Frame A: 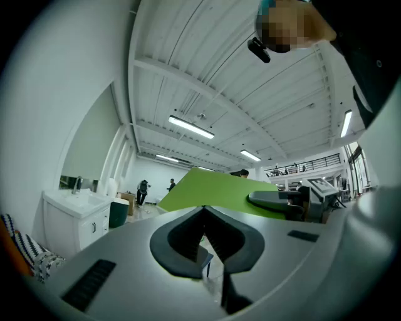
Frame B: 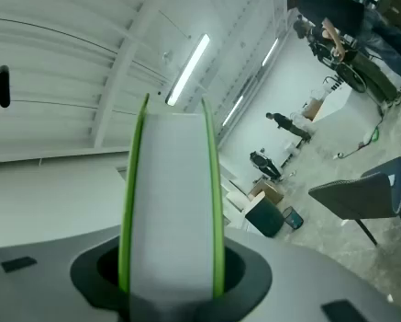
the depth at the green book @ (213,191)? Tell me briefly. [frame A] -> I'd estimate 20 cm.
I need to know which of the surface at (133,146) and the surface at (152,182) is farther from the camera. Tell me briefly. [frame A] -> The surface at (152,182), it's more distant.
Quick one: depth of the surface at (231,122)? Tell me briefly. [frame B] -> The depth is 545 cm.
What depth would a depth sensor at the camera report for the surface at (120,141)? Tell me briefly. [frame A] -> I'd say 214 cm.
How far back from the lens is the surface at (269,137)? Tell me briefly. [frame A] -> I'd estimate 246 cm.
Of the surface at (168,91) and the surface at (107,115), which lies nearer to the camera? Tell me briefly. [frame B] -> Going with the surface at (107,115).
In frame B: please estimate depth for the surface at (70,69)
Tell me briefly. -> Around 88 cm.
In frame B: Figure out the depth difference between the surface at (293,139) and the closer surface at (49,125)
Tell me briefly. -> Around 375 cm, I think.
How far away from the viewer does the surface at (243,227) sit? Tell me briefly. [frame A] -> It's about 6 cm away.
